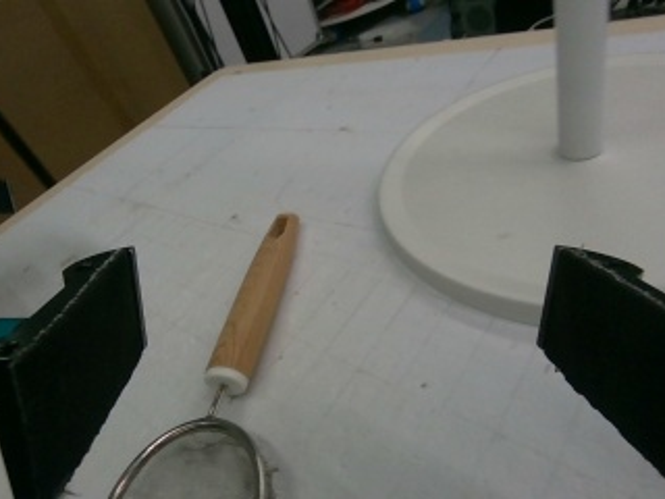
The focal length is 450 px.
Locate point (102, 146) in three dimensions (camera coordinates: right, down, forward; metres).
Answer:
(-0.970, -0.436, 1.824)

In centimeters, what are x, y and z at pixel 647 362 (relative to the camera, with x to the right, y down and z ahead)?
(4.9, 1.8, 7.5)

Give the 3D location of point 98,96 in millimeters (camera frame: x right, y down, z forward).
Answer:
(-959, -628, 1768)

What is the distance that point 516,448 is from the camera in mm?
154

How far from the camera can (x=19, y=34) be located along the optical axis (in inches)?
60.14

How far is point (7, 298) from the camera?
1.138ft

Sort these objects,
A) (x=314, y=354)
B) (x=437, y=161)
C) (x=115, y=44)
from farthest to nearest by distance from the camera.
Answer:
1. (x=115, y=44)
2. (x=437, y=161)
3. (x=314, y=354)

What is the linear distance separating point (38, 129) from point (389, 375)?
1.916m

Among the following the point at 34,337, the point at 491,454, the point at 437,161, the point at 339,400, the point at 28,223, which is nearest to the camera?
the point at 34,337

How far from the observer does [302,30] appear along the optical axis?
2.467m

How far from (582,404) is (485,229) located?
3.38 inches

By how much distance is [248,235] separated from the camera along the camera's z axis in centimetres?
30.1

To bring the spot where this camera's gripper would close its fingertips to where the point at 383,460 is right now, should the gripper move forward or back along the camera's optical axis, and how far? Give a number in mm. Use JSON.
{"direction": "forward", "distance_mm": 50}

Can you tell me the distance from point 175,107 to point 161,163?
211 millimetres

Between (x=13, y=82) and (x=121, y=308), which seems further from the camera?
(x=13, y=82)

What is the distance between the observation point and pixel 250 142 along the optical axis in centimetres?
41.8

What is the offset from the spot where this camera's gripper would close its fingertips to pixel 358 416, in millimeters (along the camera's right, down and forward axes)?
(11, 59, 66)

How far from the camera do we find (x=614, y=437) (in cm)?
14.8

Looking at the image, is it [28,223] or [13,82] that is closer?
[28,223]

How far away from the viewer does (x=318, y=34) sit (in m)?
2.606

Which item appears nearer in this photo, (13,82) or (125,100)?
(13,82)

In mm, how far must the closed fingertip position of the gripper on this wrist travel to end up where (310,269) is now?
142

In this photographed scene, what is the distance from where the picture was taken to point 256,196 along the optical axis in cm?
33.5

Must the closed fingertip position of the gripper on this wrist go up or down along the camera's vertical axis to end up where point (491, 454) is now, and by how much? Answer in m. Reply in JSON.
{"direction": "down", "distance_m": 0.062}

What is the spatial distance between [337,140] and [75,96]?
1.765 metres

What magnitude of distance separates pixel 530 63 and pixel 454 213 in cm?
19.1

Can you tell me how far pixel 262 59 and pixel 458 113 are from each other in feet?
4.140
